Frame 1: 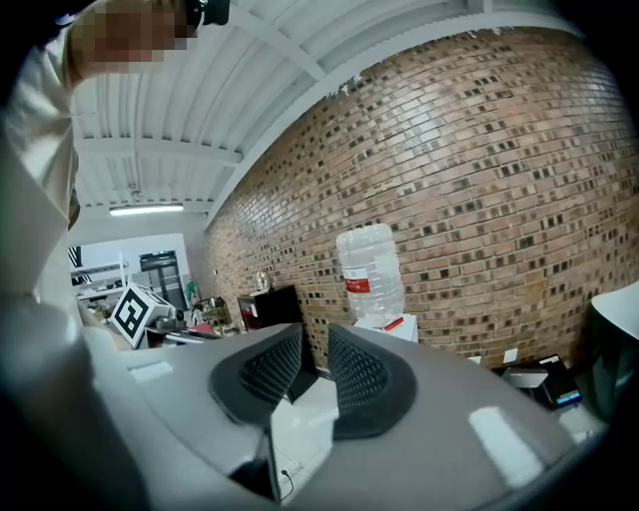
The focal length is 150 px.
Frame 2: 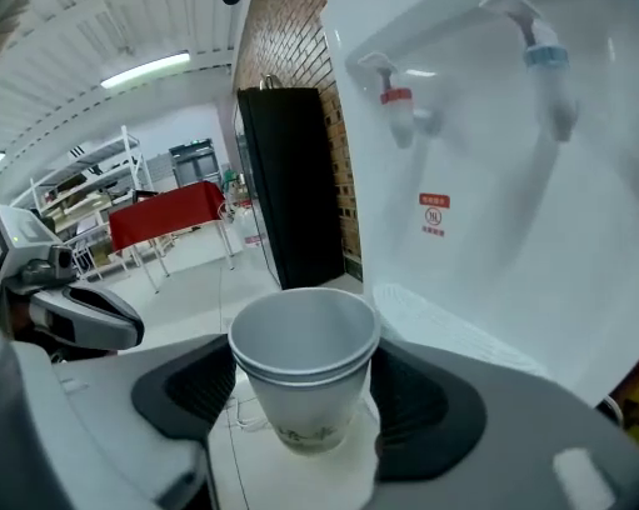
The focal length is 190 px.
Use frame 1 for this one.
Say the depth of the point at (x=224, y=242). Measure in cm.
237.7 centimetres
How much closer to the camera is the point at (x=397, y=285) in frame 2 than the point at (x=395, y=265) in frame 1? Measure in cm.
29.5 centimetres
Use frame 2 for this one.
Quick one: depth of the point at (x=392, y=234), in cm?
23.3 centimetres
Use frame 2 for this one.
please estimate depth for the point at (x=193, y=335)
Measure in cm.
83.4 centimetres
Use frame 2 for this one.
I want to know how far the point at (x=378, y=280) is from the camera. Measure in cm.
26.7 centimetres
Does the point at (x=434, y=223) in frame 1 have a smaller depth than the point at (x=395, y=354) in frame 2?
nope
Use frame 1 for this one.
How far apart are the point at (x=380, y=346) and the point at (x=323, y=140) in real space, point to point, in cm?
124.4 centimetres
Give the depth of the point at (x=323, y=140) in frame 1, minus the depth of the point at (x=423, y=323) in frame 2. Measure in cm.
77.0 centimetres
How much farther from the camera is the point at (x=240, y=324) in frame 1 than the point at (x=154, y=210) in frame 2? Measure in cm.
143.6 centimetres
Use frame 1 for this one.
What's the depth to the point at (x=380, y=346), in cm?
7.4 centimetres
